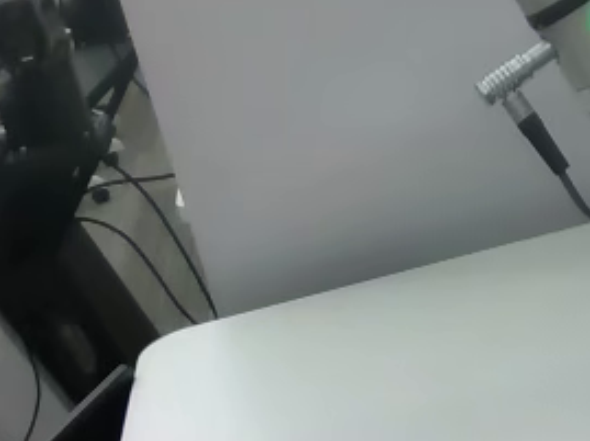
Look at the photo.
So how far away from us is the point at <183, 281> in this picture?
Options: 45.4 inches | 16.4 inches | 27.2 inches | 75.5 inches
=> 75.5 inches
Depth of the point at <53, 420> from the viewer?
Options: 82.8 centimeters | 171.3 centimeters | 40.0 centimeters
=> 171.3 centimeters
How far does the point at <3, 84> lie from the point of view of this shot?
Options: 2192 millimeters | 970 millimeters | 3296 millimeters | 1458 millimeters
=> 1458 millimeters
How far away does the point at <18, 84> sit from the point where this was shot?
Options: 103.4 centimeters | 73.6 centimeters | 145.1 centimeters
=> 145.1 centimeters
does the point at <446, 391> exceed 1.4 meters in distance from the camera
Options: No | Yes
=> No
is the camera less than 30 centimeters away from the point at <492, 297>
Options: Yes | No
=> No
